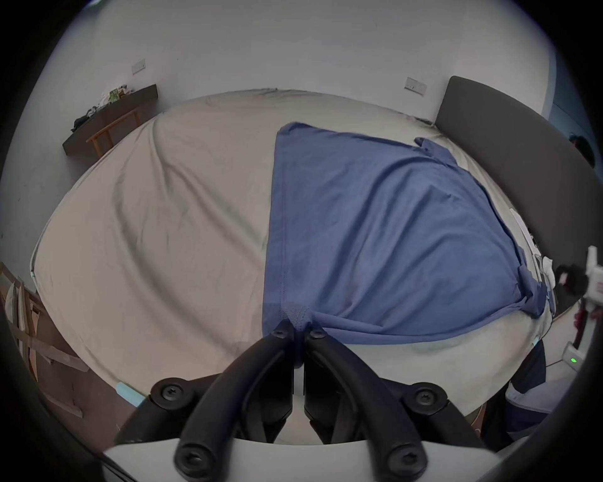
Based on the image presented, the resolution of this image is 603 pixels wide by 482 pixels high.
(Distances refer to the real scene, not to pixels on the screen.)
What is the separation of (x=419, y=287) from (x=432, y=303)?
0.027 m

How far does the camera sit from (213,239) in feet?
0.671

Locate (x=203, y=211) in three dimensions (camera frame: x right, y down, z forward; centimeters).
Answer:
(-14.0, -4.4, 22.9)

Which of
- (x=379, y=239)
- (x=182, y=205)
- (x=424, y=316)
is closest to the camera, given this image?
(x=424, y=316)

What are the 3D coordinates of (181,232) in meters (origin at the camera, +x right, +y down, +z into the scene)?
(-0.162, -0.013, 0.205)

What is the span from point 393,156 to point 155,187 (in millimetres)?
522

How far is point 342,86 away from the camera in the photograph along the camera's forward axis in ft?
2.986

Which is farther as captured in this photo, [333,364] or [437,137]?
[437,137]

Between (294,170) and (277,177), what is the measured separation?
0.034 metres

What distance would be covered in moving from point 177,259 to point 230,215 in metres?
0.091

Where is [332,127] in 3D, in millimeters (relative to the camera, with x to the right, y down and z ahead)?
(93, -346, 466)

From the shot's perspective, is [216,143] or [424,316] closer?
[424,316]

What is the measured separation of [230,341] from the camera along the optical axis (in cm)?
14.2

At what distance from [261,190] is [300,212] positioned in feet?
0.252

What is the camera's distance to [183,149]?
34.3 cm

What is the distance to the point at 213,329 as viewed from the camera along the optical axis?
146 millimetres

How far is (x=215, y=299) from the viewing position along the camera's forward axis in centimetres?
16.4

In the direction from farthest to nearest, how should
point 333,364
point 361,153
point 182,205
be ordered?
1. point 361,153
2. point 182,205
3. point 333,364

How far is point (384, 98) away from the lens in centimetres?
92.9

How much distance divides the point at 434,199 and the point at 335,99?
3.100ft

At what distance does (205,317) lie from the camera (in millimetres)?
153

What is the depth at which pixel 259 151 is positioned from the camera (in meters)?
0.337

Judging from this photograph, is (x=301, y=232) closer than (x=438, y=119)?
Yes
